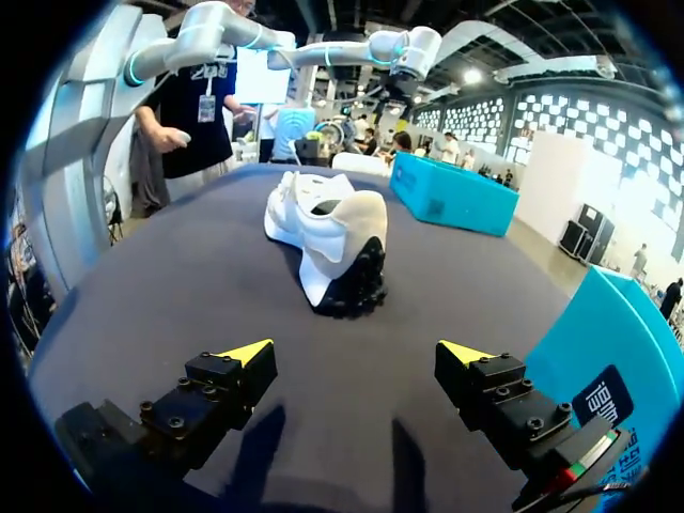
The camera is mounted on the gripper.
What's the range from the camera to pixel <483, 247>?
Somewhere near 0.471 m.

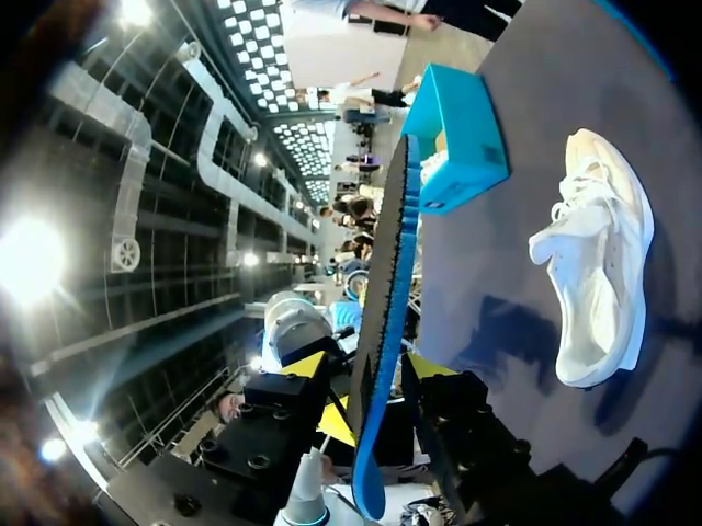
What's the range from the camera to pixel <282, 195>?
Somewhere near 7.703 m.

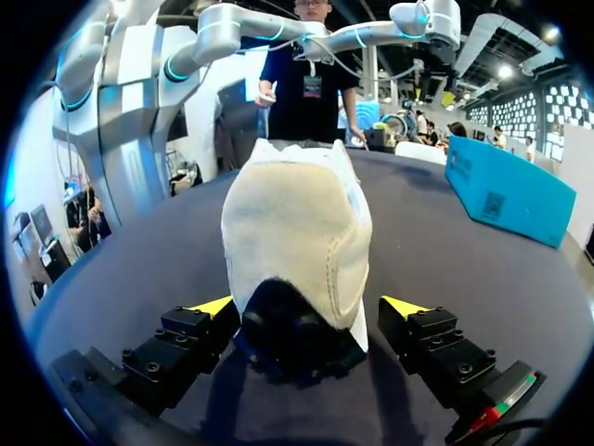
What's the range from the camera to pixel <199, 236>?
Somewhere near 0.248 m.

